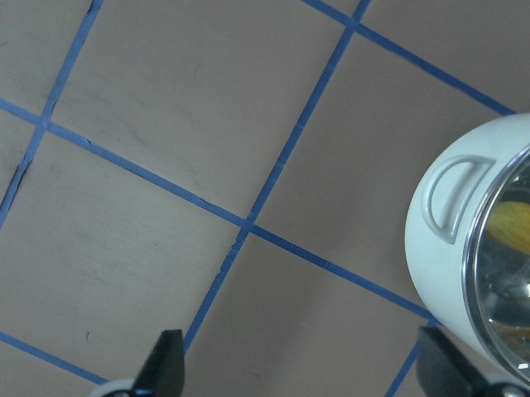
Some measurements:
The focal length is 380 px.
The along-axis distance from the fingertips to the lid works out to 217 mm.
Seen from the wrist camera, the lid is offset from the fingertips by 225 mm to the right.
